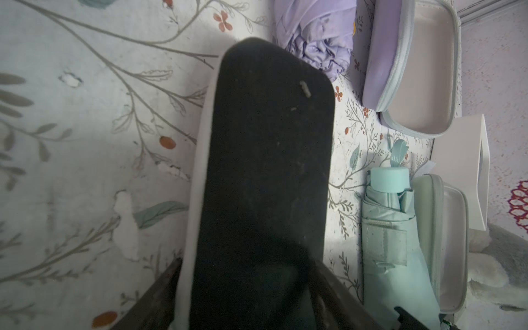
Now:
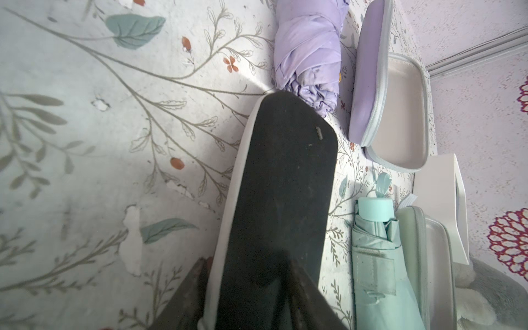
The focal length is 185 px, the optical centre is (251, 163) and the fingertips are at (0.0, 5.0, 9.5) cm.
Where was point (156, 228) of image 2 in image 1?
[151, 212]
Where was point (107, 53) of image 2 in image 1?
[70, 15]
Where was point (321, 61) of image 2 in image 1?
[332, 8]
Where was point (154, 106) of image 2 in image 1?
[134, 77]
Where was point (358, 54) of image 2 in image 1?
[378, 1]
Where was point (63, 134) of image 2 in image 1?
[31, 117]
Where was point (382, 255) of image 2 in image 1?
[394, 227]
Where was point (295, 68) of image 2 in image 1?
[299, 20]
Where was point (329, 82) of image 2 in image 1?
[341, 35]
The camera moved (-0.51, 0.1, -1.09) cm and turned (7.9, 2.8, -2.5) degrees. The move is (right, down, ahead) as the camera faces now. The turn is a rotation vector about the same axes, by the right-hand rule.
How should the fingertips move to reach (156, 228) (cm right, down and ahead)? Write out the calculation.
In image 1: (151, 212)
Lens distortion: small
Corrected for the turn = (151, 212) rotated by (-7.9, -2.8, 2.5) degrees = (131, 237)
Parallax in x = 131 - 156 = -25 px
Pixels from centre = 131 - 251 = -120 px
Depth = (focal length * move right - pixels from centre * move ahead) / parallax = (185 * (-0.51) - (-120) * (-1.09)) / (-25) = (-94.35 - 130.8) / (-25) = -225.15 / (-25) = 9.0 cm
Right of the camera ≈ -4.6 cm
Down from the camera ≈ 2.9 cm
Offset = (right, down, depth) - fingertips = (-4.6, 2.9, 9.0) - (0.0, 5.0, 9.5) = (-4.6, -2.1, -0.5) cm
Between the fingers? no
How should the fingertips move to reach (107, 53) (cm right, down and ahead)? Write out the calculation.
In image 1: (70, 15)
Lens distortion: small
Corrected for the turn = (70, 15) rotated by (-7.9, -2.8, 2.5) degrees = (76, 40)
Parallax in x = 76 - 107 = -31 px
Pixels from centre = 76 - 251 = -175 px
Depth = (focal length * move right - pixels from centre * move ahead) / parallax = (185 * (-0.51) - (-175) * (-1.09)) / (-31) = (-94.35 - 190.75) / (-31) = -285.1 / (-31) = 9.2 cm
Right of the camera ≈ -7.1 cm
Down from the camera ≈ -5.2 cm
Offset = (right, down, depth) - fingertips = (-7.1, -5.2, 9.2) - (0.0, 5.0, 9.5) = (-7.1, -10.2, -0.3) cm
Between the fingers? no
